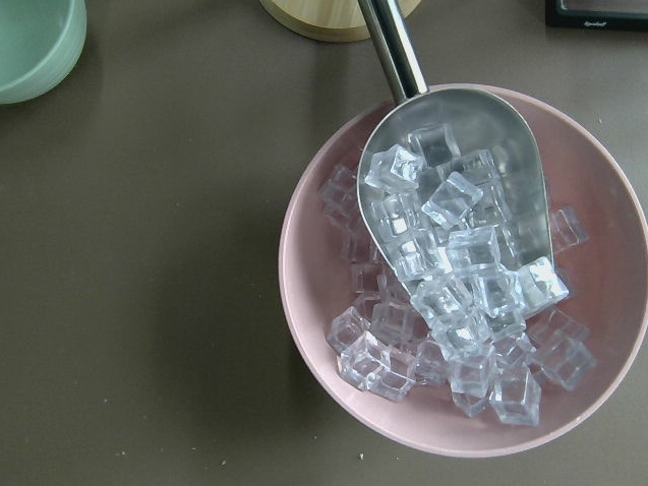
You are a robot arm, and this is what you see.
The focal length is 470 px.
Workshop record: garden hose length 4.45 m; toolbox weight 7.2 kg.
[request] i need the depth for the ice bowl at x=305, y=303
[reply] The ice bowl at x=305, y=303 sits about 0.281m away.
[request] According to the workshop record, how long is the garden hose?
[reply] The garden hose is 4.45 m long.
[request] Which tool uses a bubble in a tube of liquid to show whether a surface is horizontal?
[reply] A spirit level uses a bubble in liquid to show whether a surface is horizontal.
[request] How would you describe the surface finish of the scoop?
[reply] Smooth, shiny metal
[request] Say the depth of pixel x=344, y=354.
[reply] I'd estimate 0.286m.
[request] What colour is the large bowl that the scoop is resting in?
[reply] The large bowl is pink.
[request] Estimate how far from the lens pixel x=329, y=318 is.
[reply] 0.309m.
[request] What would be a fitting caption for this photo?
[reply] A metal scoop rests in a round bowl of clear, ice-like cubes on a dark tabletop.
